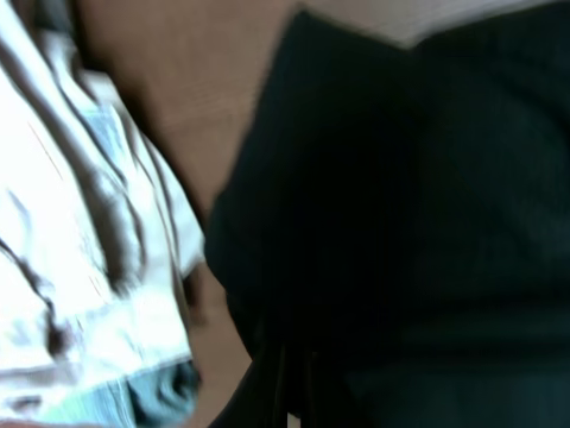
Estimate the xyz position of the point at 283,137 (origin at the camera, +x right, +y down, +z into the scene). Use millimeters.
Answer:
(-1, -38, 191)

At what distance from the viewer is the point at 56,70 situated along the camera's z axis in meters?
0.189

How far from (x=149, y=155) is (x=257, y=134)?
0.064m

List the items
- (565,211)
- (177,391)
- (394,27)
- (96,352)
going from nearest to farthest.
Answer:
1. (565,211)
2. (394,27)
3. (96,352)
4. (177,391)

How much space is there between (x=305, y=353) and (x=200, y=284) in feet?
0.607

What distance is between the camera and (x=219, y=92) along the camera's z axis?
223 mm

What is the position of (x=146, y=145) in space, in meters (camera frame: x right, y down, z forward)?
(-0.077, -0.038, 0.216)

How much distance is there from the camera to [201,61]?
22.3 centimetres

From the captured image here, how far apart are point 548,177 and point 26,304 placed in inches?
10.91

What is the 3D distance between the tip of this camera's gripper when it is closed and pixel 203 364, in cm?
19.5

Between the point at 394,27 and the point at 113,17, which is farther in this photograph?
the point at 113,17

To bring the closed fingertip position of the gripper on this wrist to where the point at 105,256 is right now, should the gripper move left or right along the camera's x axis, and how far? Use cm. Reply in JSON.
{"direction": "left", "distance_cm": 9.7}

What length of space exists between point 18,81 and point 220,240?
123 millimetres

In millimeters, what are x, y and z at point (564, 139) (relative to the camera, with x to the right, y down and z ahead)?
(117, -31, 157)

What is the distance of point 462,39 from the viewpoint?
163 millimetres

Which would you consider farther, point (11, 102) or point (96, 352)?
point (96, 352)

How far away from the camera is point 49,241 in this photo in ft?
0.671

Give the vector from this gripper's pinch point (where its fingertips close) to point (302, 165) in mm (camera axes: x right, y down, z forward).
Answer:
(7, -58, 96)

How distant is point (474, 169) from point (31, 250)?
230mm

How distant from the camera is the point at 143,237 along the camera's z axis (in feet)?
0.721

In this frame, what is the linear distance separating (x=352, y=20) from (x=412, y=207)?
0.325ft

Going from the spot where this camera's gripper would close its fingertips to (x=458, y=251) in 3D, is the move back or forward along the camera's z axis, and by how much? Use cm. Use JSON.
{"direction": "forward", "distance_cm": 8.7}

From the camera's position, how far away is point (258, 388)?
65mm

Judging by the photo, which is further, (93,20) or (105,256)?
(93,20)

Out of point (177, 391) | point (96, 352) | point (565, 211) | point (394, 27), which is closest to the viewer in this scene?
point (565, 211)

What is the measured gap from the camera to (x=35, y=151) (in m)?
0.189

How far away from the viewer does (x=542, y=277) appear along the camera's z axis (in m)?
0.175
